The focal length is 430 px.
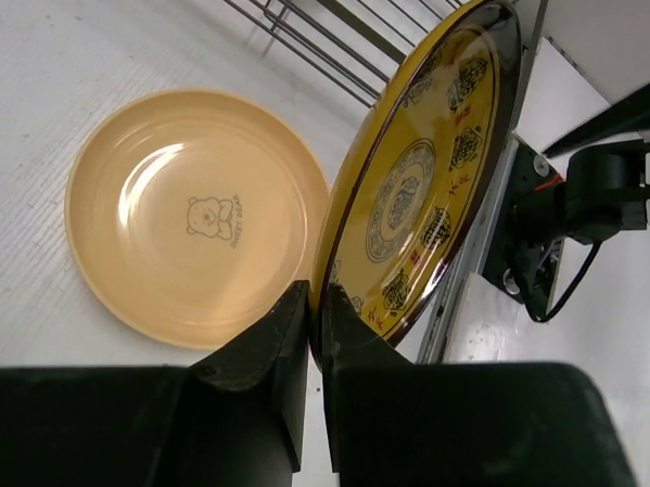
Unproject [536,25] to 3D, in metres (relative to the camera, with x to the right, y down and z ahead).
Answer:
(0.209, -0.215, 0.412)

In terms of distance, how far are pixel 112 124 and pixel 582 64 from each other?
0.648 metres

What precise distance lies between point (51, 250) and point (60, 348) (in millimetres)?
66

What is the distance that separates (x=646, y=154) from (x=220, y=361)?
17.55 inches

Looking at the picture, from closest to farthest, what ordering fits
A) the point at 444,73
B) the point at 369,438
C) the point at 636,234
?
the point at 369,438 → the point at 444,73 → the point at 636,234

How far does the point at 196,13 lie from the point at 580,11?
507 mm

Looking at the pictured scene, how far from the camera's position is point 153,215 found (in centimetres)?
31.8

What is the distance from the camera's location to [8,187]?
0.283 metres

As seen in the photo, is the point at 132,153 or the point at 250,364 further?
the point at 132,153

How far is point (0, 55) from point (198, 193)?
15.9 centimetres

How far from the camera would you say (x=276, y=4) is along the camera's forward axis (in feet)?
1.345

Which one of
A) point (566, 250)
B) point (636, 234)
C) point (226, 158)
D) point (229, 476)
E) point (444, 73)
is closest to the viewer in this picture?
point (229, 476)

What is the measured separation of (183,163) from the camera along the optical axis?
13.15 inches

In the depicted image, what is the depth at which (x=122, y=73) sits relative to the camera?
0.331 m

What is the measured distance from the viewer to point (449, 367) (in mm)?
34

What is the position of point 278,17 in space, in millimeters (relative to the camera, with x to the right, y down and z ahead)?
(-44, -215, 403)

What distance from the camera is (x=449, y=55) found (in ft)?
0.494

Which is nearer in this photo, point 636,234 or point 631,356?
point 631,356

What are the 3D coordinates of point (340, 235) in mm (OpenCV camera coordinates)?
(4, -2, 111)

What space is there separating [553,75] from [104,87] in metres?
0.587

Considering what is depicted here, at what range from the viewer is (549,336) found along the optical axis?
501 millimetres

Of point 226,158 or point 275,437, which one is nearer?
point 275,437

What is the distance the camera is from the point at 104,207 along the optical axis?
0.983ft
